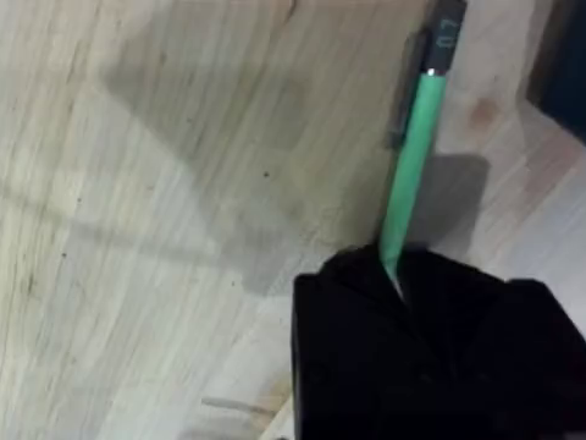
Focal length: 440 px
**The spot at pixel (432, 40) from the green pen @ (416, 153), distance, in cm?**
Approximately 4.1cm.

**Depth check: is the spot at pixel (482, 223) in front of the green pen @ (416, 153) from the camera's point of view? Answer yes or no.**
no

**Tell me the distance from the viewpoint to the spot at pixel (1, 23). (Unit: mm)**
The depth is 145mm.

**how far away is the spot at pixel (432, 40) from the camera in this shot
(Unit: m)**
About 0.158m.

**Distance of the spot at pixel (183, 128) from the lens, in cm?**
Looks like 16.8cm.

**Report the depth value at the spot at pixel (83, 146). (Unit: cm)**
I'd estimate 16.8cm.

